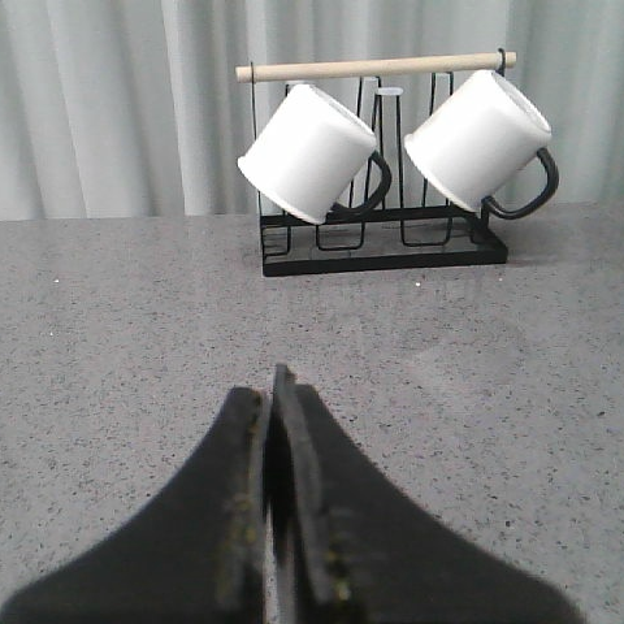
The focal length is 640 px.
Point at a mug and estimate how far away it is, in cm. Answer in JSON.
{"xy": [308, 152], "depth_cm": 51.5}
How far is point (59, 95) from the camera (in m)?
0.716
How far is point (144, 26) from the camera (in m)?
0.685
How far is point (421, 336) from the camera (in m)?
0.485
